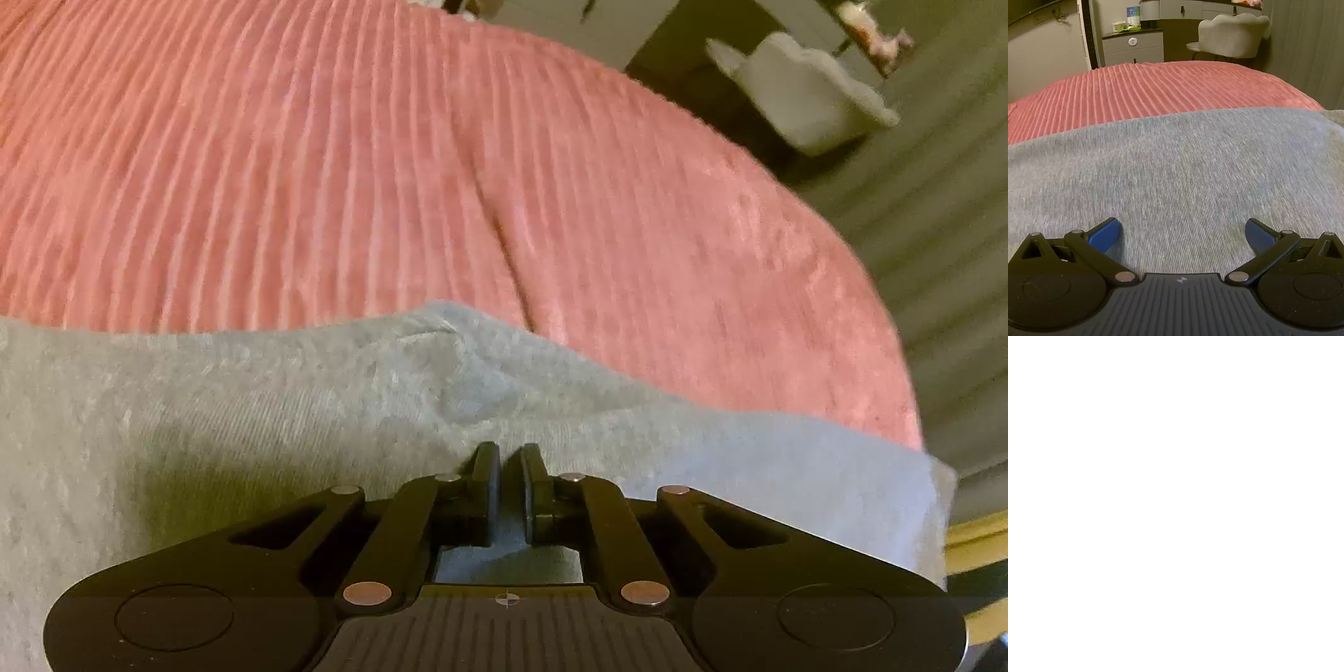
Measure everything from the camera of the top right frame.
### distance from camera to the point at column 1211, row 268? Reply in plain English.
The point at column 1211, row 268 sits 0.11m from the camera.

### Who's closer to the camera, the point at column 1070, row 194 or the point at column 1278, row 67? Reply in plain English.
Looking at the point at column 1070, row 194 and the point at column 1278, row 67, what sits nearer the lens is the point at column 1070, row 194.

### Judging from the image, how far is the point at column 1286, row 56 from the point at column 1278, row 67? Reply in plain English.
Straight-line distance, the point at column 1286, row 56 to the point at column 1278, row 67: 0.11m.

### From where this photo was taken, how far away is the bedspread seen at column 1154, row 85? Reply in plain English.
From the viewpoint of this photo, the bedspread seen at column 1154, row 85 is 0.31m away.

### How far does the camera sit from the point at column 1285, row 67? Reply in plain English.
The camera is separated from the point at column 1285, row 67 by 1.04m.

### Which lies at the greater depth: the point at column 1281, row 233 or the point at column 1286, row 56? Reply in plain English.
Of the point at column 1281, row 233 and the point at column 1286, row 56, the more distant from the viewpoint is the point at column 1286, row 56.

